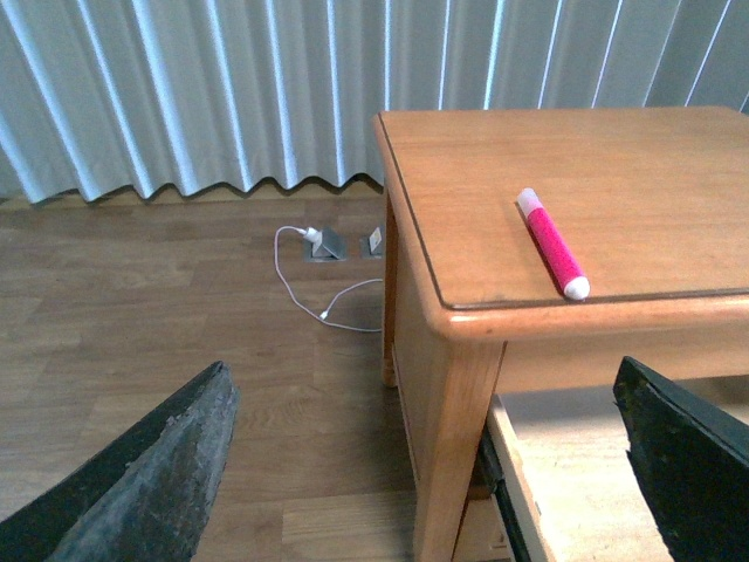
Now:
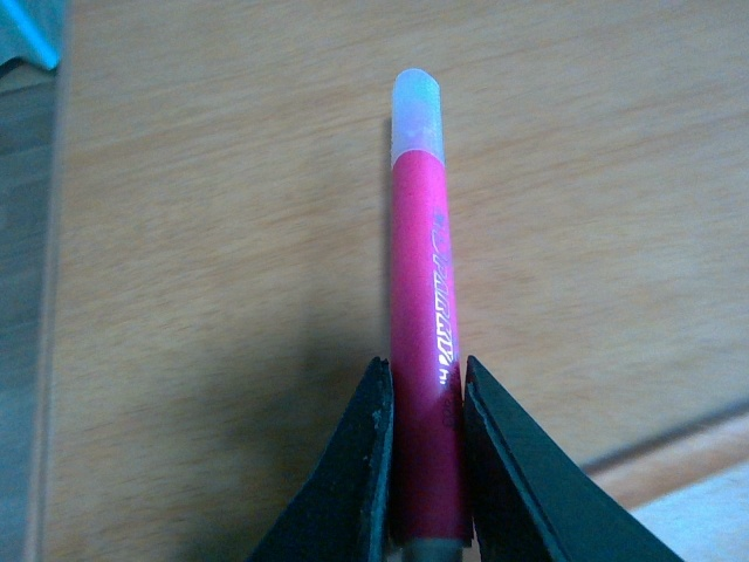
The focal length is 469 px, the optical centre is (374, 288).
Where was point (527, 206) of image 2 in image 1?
[614, 238]
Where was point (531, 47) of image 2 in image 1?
[617, 191]
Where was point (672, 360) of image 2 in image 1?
[672, 285]
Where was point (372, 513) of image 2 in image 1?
on the gripper
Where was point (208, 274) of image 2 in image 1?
[481, 236]
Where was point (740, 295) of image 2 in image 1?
[703, 274]
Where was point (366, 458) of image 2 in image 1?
on the gripper
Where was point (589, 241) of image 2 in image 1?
[640, 251]
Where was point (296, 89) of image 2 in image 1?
[507, 189]
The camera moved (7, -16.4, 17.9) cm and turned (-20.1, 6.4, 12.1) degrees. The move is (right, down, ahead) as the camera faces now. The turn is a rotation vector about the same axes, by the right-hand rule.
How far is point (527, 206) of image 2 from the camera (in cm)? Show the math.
Same point in image 1: (614, 238)
Lens distortion: small
Without the rotation = (614, 238) rotated by (20.1, -6.4, -12.1) degrees = (541, 16)
Parallax in y = 16 - 206 = -190 px
Pixels from centre = 16 - 288 = -272 px
Depth = (focal length * move down - pixels from centre * move ahead) / parallax = (469 * (-16.4) - (-272) * 17.9) / (-190) = (-7691.6 - (-4868.8)) / (-190) = -2822.8 / (-190) = 14.9 cm
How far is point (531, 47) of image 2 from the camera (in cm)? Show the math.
Same point in image 1: (617, 191)
Lens distortion: small
Without the rotation = (617, 191) rotated by (20.1, -6.4, -12.1) degrees = (541, -44)
Parallax in y = -44 - 47 = -91 px
Pixels from centre = -44 - 288 = -332 px
Depth = (focal length * move down - pixels from centre * move ahead) / parallax = (469 * (-16.4) - (-332) * 17.9) / (-91) = (-7691.6 - (-5942.8)) / (-91) = -1748.8 / (-91) = 19.2 cm
